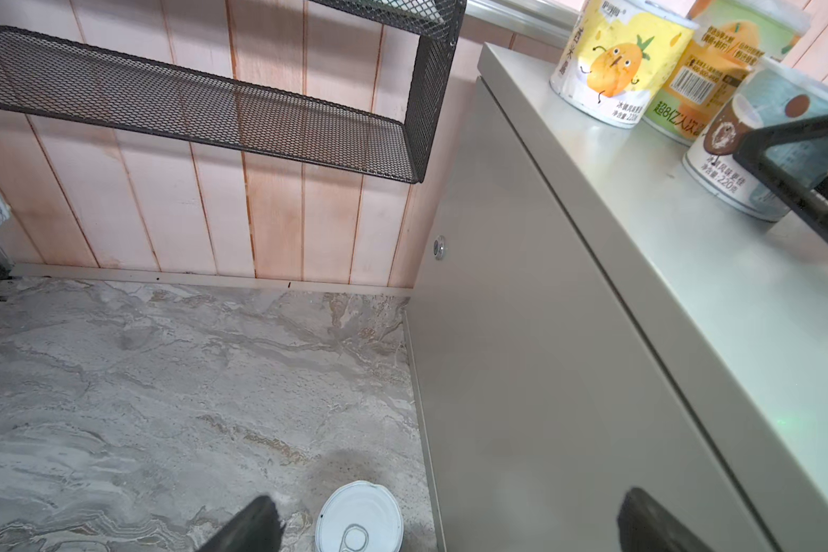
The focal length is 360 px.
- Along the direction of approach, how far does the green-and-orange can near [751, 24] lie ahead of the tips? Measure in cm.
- 22.5 centimetres
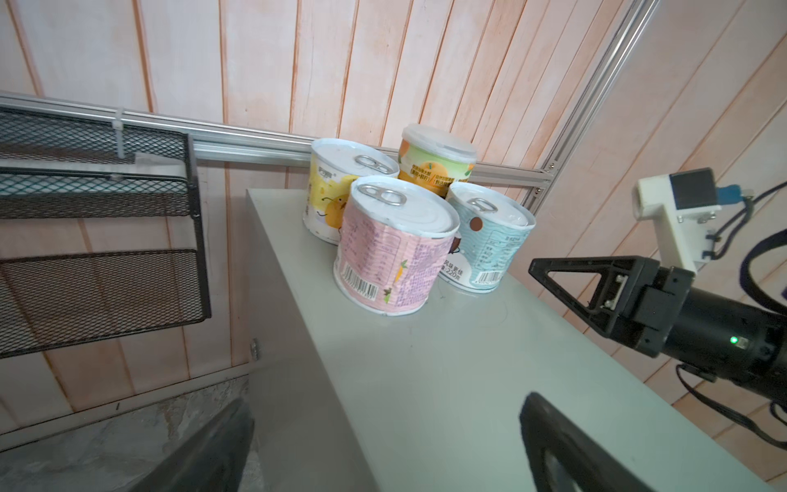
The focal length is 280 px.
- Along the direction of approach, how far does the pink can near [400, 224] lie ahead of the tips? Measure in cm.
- 8.3 centimetres
